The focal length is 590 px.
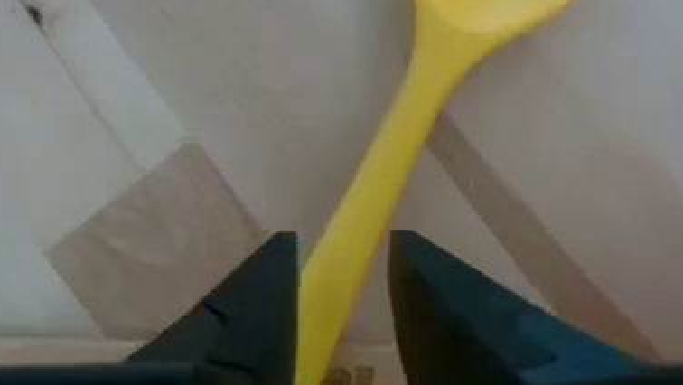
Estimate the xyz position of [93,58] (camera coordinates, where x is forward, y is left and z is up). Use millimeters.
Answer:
(140, 62, 33)

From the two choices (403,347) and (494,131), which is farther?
(494,131)

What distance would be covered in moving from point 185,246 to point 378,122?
0.057 m

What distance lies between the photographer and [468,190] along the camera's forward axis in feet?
0.495

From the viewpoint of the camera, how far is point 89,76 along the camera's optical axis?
0.140m

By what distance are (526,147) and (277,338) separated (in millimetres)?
102

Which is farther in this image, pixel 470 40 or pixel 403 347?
pixel 470 40

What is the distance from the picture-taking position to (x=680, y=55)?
157 mm

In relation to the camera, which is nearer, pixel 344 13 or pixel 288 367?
pixel 288 367

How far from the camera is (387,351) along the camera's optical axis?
0.487 ft

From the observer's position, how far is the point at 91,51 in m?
0.140

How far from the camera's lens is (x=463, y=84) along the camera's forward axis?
0.151m

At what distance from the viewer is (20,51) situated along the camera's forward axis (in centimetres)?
13.9

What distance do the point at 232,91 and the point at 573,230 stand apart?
0.306ft

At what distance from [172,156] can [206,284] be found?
1.29 inches

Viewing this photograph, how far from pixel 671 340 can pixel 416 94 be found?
91mm

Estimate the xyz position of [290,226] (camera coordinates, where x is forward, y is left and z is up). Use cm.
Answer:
(14.6, 1.3, -0.8)

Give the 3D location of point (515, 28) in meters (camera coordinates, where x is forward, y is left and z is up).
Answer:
(0.135, -0.040, 0.038)

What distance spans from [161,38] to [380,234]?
0.072 meters

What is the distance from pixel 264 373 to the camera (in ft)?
0.206

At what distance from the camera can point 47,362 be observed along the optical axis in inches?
5.50

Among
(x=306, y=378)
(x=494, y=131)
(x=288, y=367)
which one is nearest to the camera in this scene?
(x=288, y=367)

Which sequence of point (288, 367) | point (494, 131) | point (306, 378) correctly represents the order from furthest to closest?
point (494, 131) > point (306, 378) > point (288, 367)
